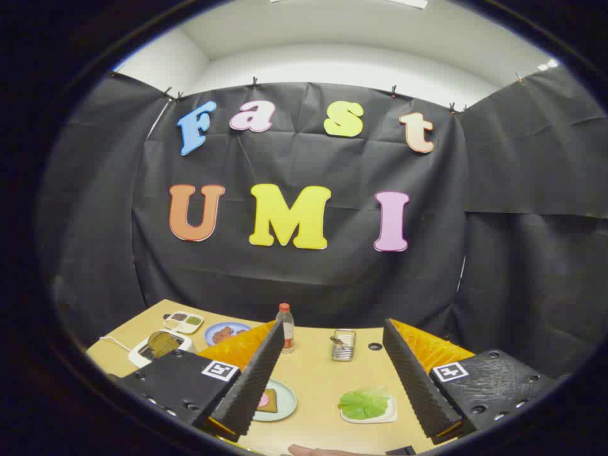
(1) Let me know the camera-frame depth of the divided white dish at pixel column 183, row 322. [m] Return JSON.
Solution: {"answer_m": 0.629}
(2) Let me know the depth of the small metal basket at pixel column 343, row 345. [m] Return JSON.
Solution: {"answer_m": 0.548}
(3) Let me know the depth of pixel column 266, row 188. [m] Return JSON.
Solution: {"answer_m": 0.895}
